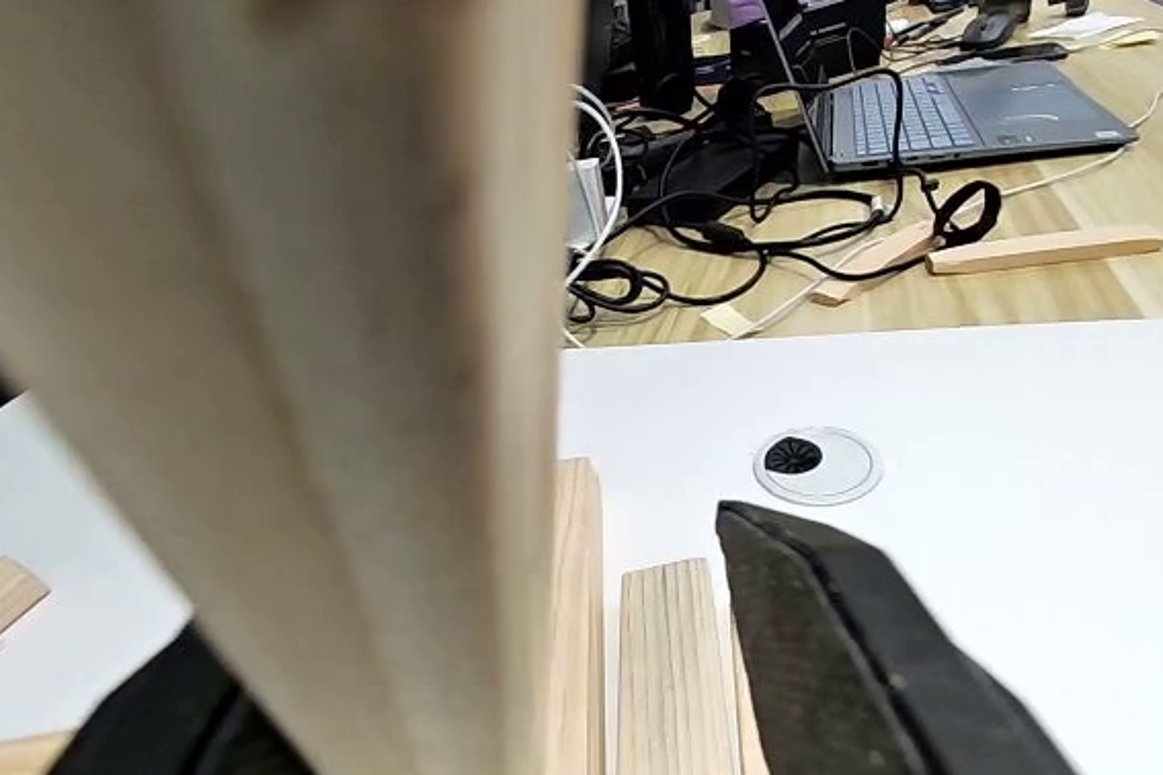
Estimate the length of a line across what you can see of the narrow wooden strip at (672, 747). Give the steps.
Actual size: about 3.3 cm
Endpoints: (618, 747), (733, 747)
Size in pixels = 733 - 618 = 115 px
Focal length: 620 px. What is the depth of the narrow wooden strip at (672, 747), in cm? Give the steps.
Distance from the camera = focal length * actual size / size in pixels = 620 * 3.3 / 115 = 17.8 cm
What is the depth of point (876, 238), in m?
0.413
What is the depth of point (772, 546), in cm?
7.8
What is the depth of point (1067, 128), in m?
0.460
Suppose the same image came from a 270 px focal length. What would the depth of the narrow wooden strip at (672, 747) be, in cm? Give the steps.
Distance from the camera = focal length * actual size / size in pixels = 270 * 3.3 / 115 = 7.7 cm
